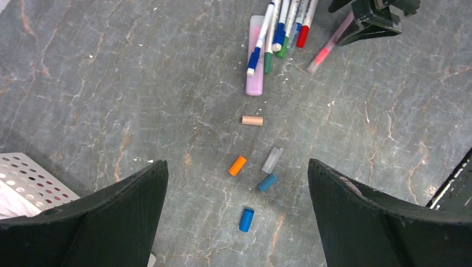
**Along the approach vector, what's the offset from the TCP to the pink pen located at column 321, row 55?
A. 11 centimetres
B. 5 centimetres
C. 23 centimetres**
C.

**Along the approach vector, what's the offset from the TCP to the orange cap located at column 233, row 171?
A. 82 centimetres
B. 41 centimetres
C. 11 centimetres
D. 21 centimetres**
C.

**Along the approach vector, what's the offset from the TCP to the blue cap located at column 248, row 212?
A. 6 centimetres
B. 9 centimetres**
A.

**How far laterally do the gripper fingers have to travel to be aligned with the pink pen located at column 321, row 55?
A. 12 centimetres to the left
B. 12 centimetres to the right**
B.

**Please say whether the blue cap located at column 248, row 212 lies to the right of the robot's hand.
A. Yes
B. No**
A.

